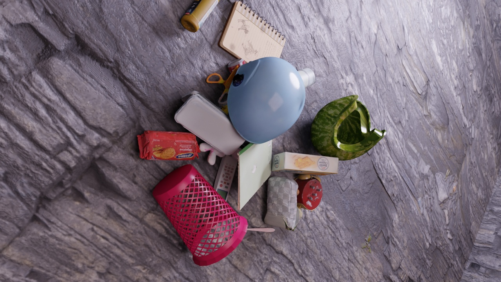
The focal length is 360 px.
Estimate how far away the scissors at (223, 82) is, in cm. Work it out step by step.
Opposite edges: (236, 65), (222, 104)
True span across the view ≈ 12.4 cm
Span in pixels = √((236 - 222)² + (104 - 65)²) = 41 px
Depth = focal length × true span / span in pixels = 360 × 12.4 / 41 = 108.9 cm
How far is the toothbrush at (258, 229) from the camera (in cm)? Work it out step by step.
Opposite edges: (246, 229), (275, 229)
True span across the view ≈ 9.8 cm
Span in pixels = 275 - 246 = 29 px
Depth = focal length × true span / span in pixels = 360 × 9.8 / 29 = 121.7 cm
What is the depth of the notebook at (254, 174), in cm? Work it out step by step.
Opposite edges: (271, 140), (239, 210)
True span across the view ≈ 23.4 cm
Span in pixels = √((271 - 239)² + (210 - 140)²) = 77 px
Depth = focal length × true span / span in pixels = 360 × 23.4 / 77 = 109.4 cm
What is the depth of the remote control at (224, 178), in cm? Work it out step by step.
Opposite edges: (231, 156), (219, 194)
True span across the view ≈ 12.2 cm
Span in pixels = √((231 - 219)² + (194 - 156)²) = 40 px
Depth = focal length × true span / span in pixels = 360 × 12.2 / 40 = 109.8 cm
